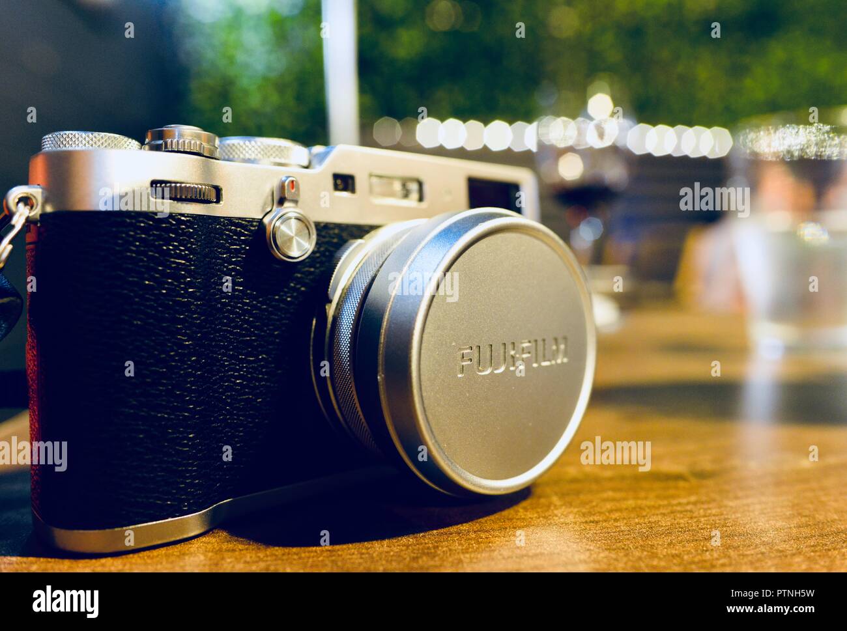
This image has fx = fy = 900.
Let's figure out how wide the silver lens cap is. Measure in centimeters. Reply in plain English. The real width of the silver lens cap is roughly 5.3 cm.
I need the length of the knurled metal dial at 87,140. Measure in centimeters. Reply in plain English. End to end, the knurled metal dial at 87,140 spans about 1.8 cm.
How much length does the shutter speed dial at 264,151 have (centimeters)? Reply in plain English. Measured along its longest side, the shutter speed dial at 264,151 is about 1.8 cm.
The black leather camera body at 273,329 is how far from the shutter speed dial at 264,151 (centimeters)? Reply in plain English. Between the shutter speed dial at 264,151 and the black leather camera body at 273,329, the distance is 3.6 cm.
